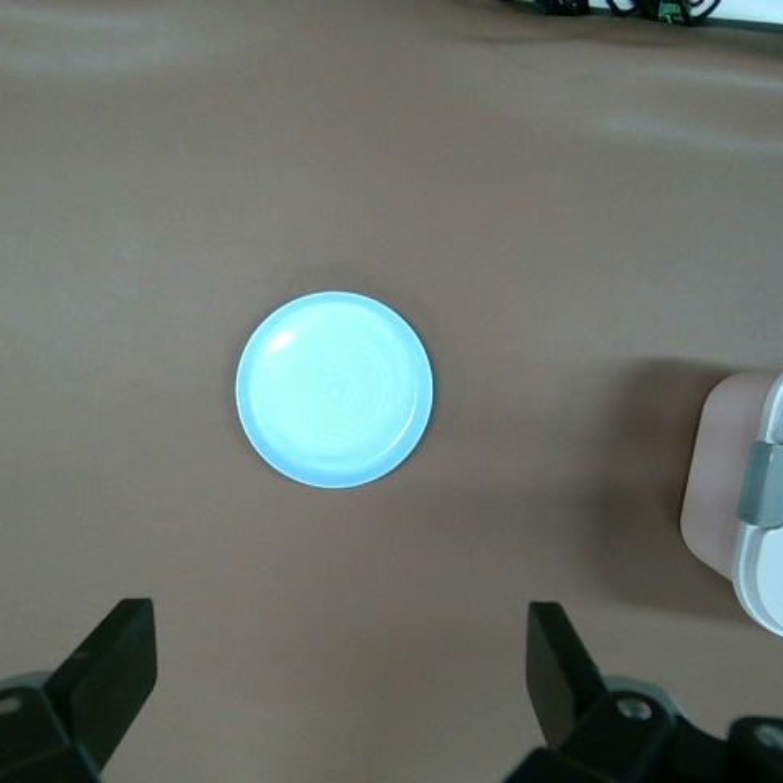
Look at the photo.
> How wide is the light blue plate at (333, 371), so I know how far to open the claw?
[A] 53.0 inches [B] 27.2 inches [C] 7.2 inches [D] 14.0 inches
C
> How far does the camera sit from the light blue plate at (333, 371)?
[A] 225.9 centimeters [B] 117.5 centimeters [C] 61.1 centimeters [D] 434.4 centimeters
C
